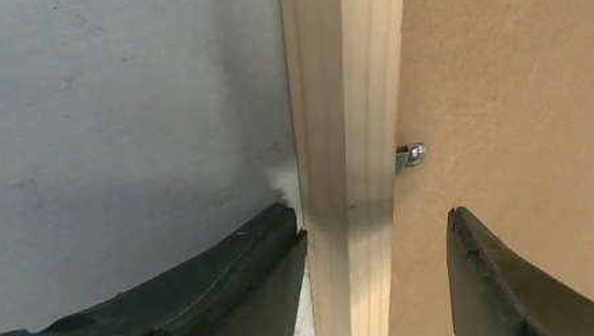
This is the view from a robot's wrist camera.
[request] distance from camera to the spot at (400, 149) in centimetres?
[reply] 15.2 cm
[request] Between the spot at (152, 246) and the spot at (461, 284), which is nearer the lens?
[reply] the spot at (461, 284)
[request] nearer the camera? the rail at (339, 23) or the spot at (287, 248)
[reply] the rail at (339, 23)
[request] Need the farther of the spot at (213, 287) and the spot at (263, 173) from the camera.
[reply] the spot at (263, 173)
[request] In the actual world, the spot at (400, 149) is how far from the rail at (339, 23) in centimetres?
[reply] 5.6 cm
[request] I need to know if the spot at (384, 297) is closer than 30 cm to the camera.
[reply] yes
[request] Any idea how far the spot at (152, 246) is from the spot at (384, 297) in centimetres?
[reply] 7.1 cm
